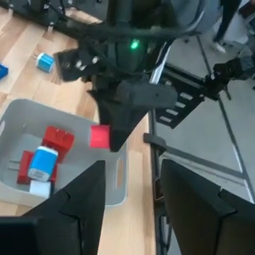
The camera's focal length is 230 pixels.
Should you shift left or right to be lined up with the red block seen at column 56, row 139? Left!
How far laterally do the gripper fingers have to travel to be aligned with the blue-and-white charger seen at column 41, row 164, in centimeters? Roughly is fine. It's 12 centimeters left.
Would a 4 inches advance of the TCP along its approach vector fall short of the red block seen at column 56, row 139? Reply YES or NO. YES.
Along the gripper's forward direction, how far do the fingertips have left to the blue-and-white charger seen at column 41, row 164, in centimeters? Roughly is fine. The blue-and-white charger seen at column 41, row 164: 19 centimeters.
